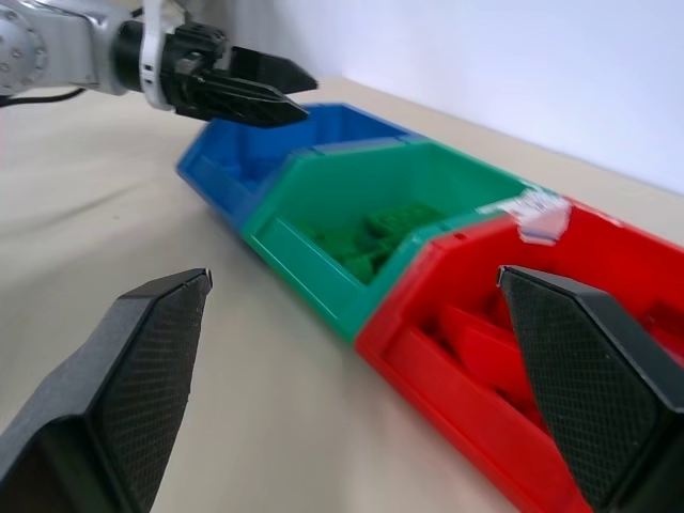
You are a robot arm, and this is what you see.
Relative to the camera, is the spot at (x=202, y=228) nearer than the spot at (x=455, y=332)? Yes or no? no
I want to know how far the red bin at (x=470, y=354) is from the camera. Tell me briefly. The camera sees the red bin at (x=470, y=354) at a depth of 191 mm.
